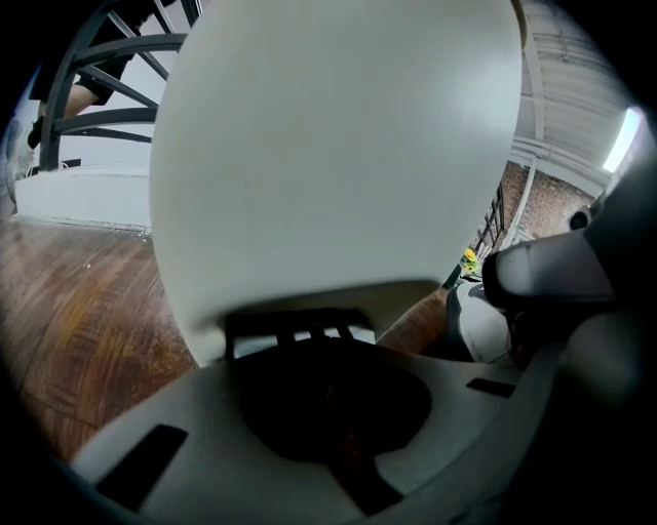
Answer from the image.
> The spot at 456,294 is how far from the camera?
That's 253 mm.
